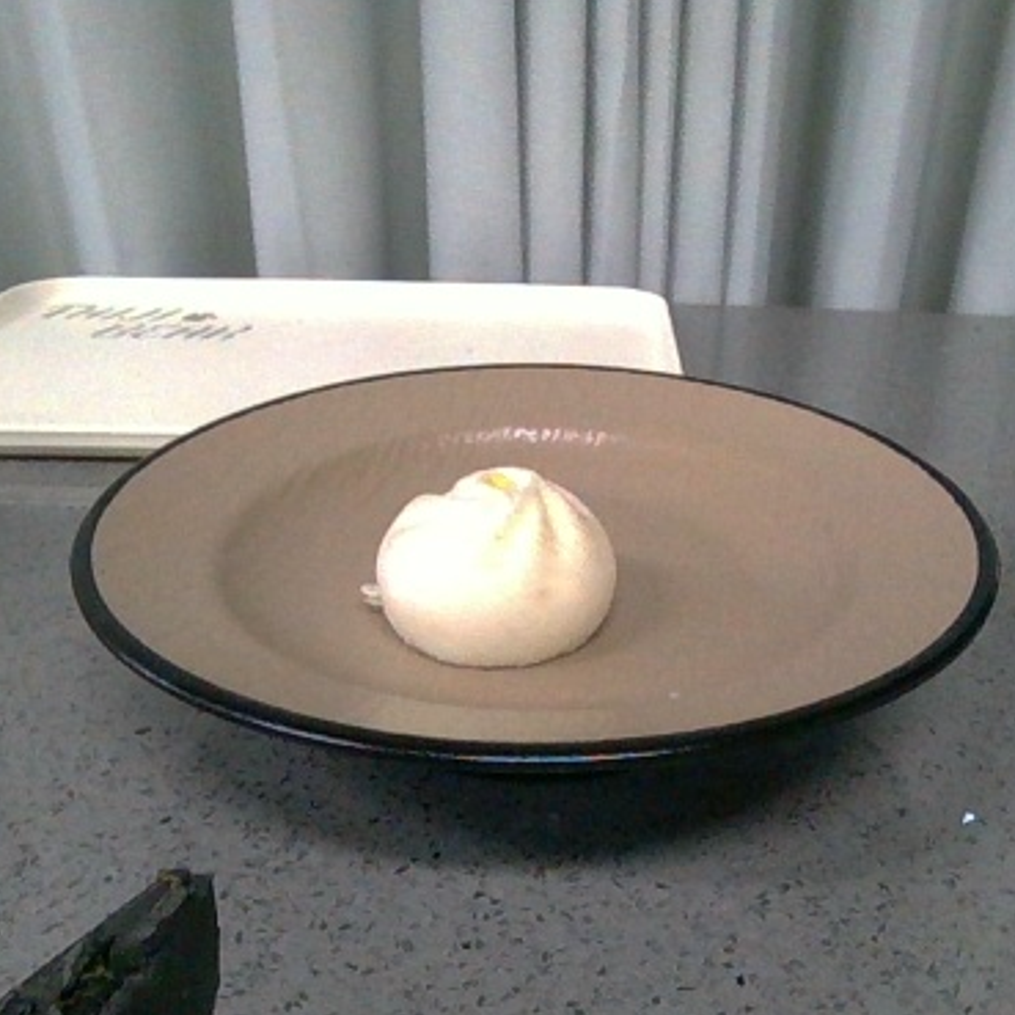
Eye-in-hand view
Between the plate and the tray, which is nearer the lens? Reply in plain English.

Between the tray and the plate, the lens is nearest to the plate.

Compared to 0.1 meters, is the bun wider? Return a boolean.

False

